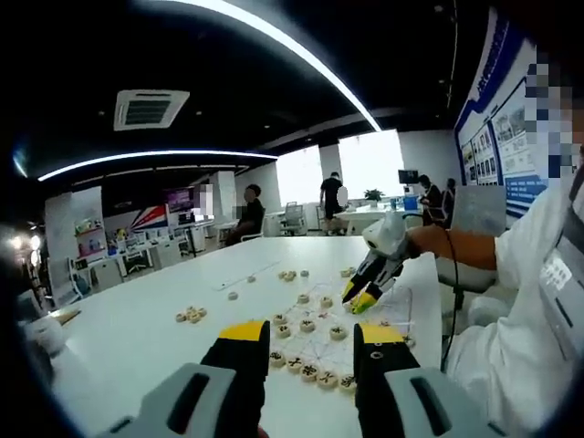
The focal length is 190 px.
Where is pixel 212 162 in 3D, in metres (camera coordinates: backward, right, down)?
(-5.235, -2.927, -2.307)

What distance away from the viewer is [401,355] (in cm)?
6.3

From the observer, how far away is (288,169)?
574.6 cm

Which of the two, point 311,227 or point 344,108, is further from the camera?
point 311,227

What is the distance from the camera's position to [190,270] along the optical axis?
776 millimetres

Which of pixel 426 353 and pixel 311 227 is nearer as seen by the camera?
pixel 426 353

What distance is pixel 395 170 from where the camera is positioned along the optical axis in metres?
4.18

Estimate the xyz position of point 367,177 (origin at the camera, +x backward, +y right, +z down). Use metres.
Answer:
(-4.588, 1.573, -1.502)

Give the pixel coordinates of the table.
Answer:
(137, 338)

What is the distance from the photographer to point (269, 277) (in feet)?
2.01

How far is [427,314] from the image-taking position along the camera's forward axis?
0.29 metres

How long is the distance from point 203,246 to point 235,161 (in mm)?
2938

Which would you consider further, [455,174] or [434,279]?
[455,174]

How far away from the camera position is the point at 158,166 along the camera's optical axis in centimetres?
394.6

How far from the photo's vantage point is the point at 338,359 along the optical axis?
238 mm

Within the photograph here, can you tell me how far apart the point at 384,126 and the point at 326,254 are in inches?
184.06

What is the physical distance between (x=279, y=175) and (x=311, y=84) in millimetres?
3755

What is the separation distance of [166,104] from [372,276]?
8.831 feet
